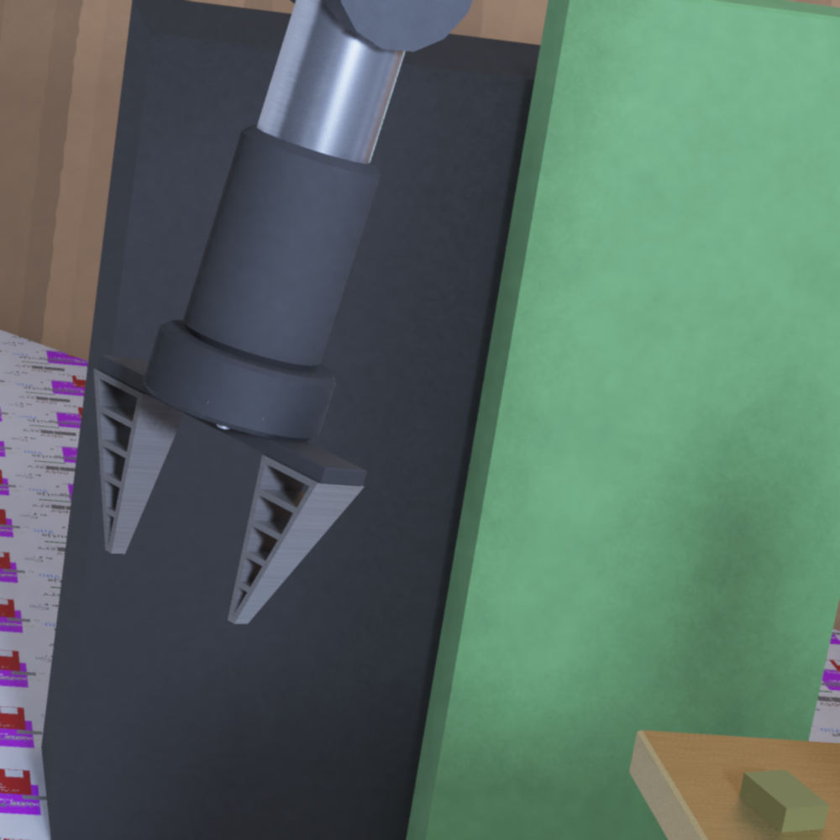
1. From where this photo was taken, how far away is the block seen at (784, 800), in metres? Answer in JSON.
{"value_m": 1.36}
2. Pick the farther one: the surface at (681, 496) or the surface at (793, 821). Answer in JSON.
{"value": "surface at (681, 496)"}
3. I'd like the distance from the camera to the surface at (795, 828). Use metres. Answer in JSON.
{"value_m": 1.36}
4. Find out if the surface at (740, 405) is farther than 2 m from the camera
Answer in JSON.
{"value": true}
5. Checking: how far is the surface at (407, 721) from my camera right now, in metres? Answer in JSON.
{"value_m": 2.94}
